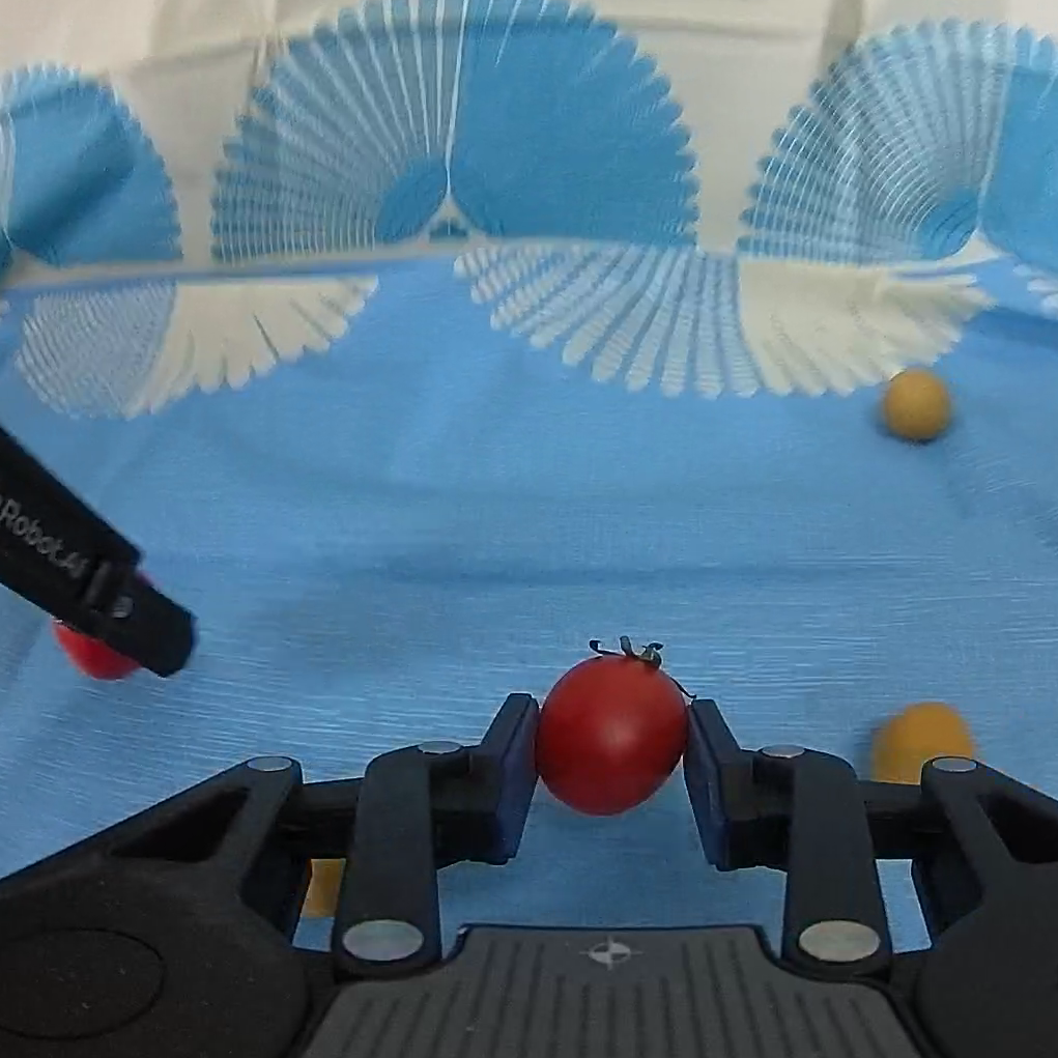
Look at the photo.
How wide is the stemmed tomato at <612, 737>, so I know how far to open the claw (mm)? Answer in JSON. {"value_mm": 24}
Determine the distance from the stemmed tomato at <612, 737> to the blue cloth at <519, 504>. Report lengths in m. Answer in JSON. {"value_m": 0.134}
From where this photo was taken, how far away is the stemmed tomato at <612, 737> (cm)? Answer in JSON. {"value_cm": 12.1}
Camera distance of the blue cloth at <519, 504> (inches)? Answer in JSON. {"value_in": 9.6}
